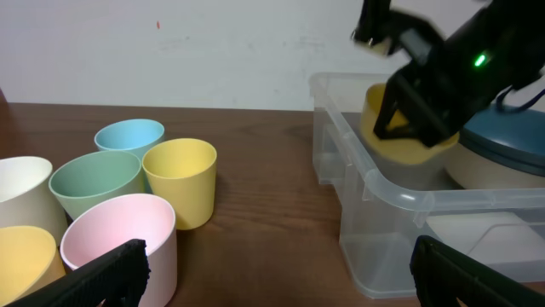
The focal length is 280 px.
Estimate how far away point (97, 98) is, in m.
0.60
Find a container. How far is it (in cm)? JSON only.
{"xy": [400, 205], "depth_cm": 17.2}
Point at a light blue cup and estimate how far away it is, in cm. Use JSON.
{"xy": [131, 136], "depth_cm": 35.8}
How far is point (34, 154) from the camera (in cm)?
43.2
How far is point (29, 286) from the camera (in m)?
0.17
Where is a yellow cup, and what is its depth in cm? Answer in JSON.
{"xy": [179, 162], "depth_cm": 33.2}
